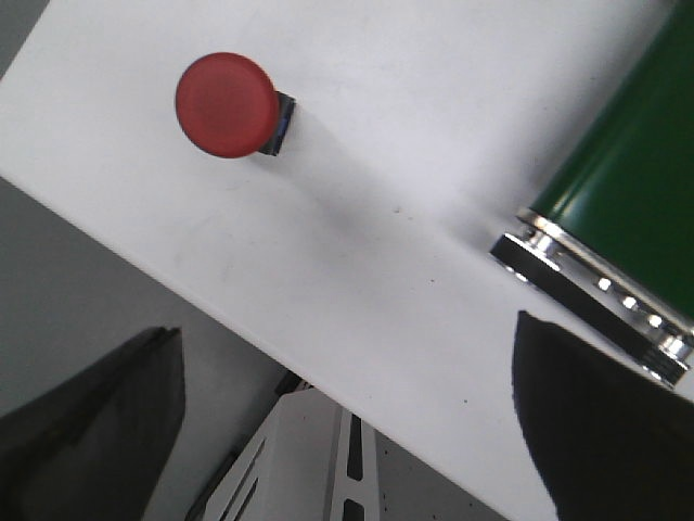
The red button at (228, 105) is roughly 1.5 in across.
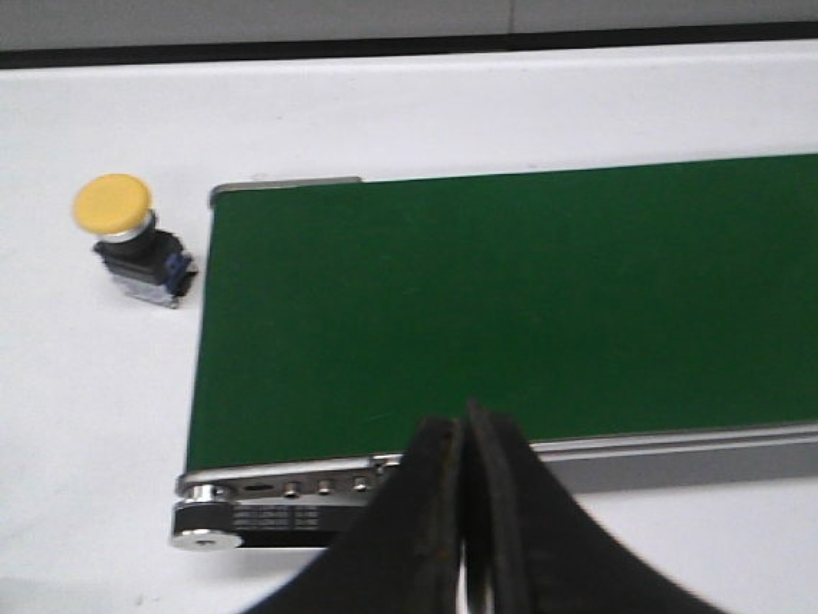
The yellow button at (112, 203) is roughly 1.4 in across.
